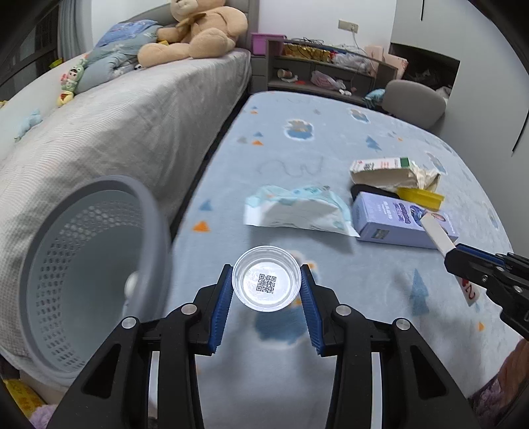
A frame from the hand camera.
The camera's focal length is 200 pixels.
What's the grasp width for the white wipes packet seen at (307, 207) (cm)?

4.2 cm

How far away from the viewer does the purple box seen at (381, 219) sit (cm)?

17.9 cm

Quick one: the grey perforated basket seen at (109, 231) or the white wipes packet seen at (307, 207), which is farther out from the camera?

the grey perforated basket

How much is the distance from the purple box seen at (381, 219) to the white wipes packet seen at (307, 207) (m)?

0.078 m

